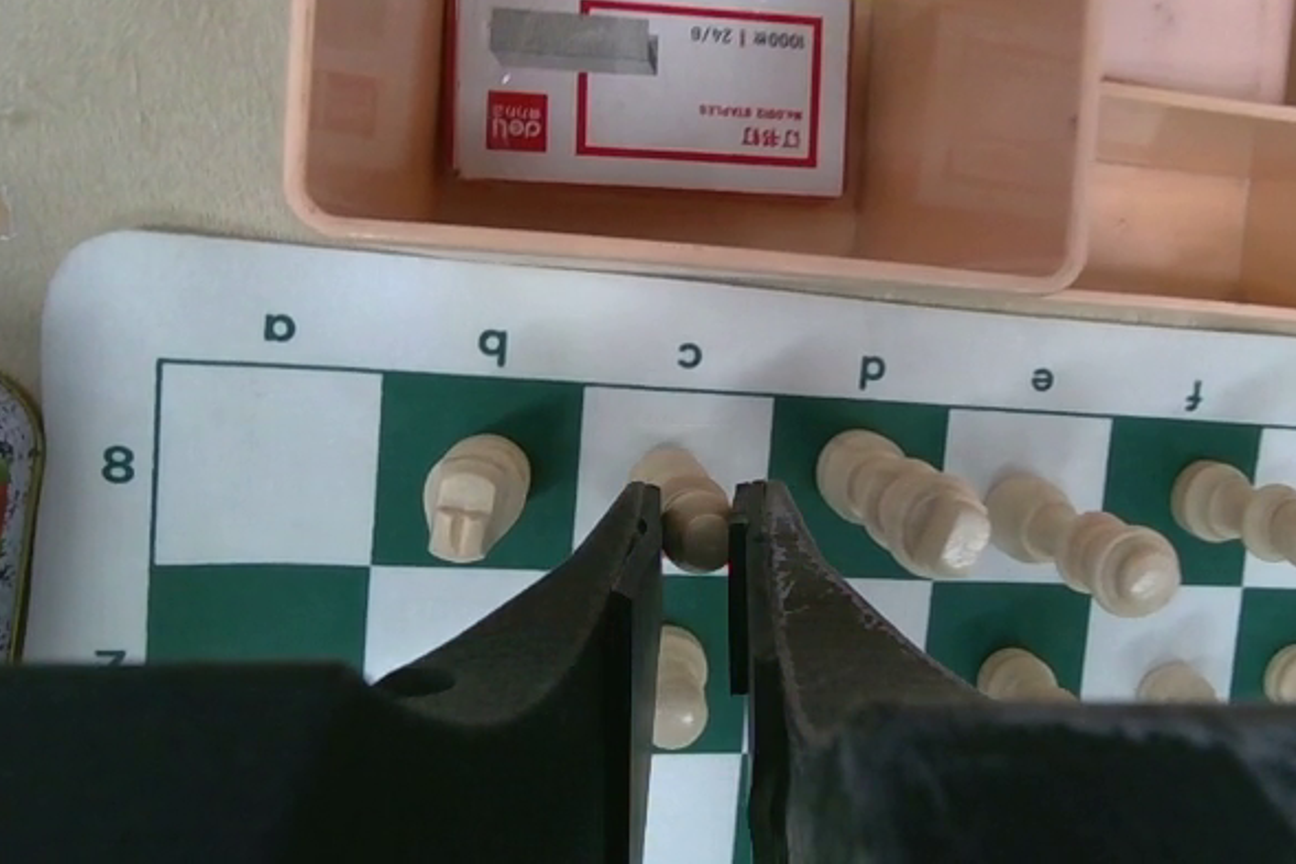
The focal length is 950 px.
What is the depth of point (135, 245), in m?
0.17
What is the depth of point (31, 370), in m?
0.17
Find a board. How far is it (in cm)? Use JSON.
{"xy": [273, 374], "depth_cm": 17.1}
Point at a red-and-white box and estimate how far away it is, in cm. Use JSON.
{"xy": [636, 82], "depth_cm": 16.4}
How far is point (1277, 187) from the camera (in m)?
0.18
